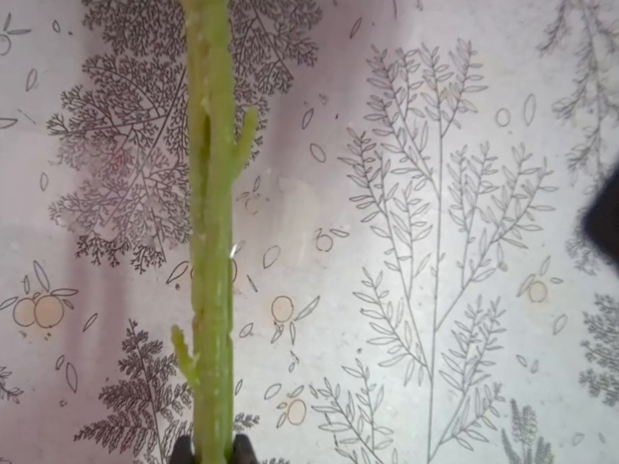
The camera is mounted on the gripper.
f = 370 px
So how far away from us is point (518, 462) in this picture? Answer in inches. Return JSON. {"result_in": 5.9}
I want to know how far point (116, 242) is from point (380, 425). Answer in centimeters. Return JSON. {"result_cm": 10.7}
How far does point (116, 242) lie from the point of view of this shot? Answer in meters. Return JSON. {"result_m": 0.108}
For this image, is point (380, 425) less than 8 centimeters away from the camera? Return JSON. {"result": false}
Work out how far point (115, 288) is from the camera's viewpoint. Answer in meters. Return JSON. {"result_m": 0.108}
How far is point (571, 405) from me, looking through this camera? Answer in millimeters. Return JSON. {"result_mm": 158}
